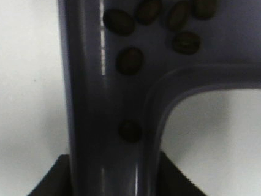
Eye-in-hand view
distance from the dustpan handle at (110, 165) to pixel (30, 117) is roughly 41mm
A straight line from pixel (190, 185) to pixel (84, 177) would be 58mm long.
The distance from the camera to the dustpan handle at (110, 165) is 136mm.
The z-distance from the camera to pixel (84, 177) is 137mm.
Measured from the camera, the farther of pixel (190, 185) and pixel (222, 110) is pixel (222, 110).
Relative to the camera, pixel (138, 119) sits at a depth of 132mm.
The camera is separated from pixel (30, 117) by 129mm.
